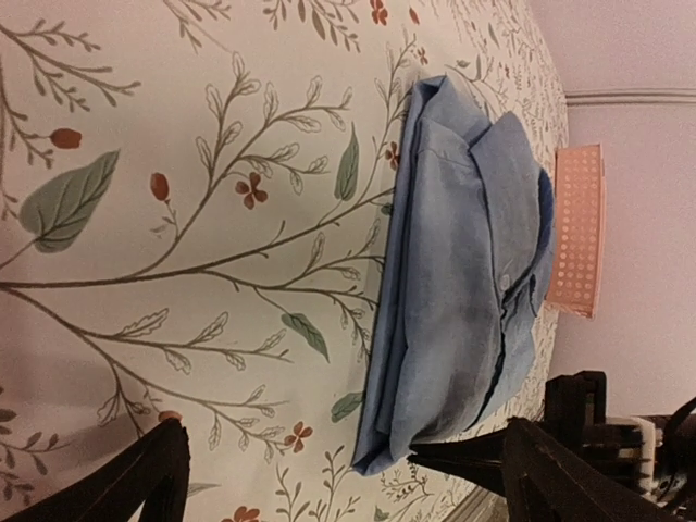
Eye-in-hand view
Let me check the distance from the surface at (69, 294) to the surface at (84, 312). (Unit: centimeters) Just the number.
0.7
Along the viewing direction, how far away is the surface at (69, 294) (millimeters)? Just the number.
78
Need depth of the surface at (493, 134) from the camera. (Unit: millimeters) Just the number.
212
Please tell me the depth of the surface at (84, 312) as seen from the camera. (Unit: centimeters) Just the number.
8.1
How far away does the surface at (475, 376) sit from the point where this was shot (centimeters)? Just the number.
22.5
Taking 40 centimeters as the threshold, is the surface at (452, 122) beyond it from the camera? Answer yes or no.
no
